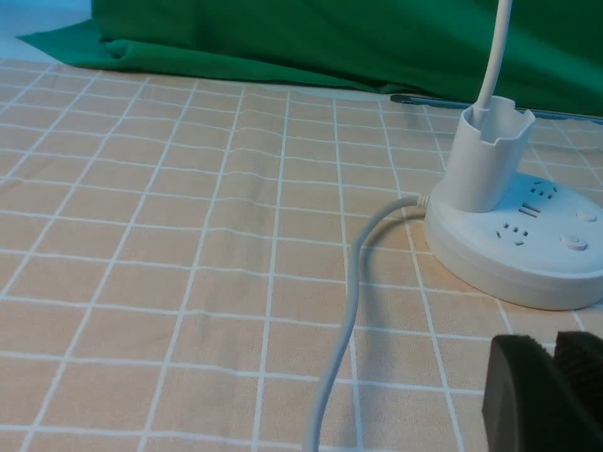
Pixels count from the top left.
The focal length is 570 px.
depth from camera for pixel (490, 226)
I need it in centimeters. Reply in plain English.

The depth of pixel (490, 226) is 36cm.

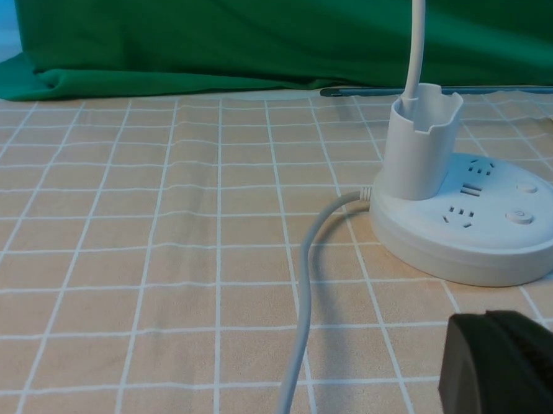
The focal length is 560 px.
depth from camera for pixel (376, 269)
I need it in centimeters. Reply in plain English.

The depth of pixel (376, 269) is 37cm.

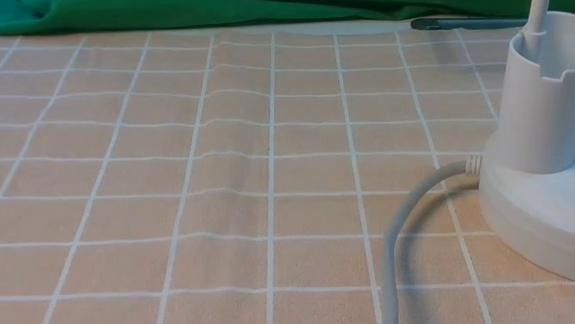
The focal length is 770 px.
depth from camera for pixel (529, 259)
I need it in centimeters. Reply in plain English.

The depth of pixel (529, 259) is 36cm.

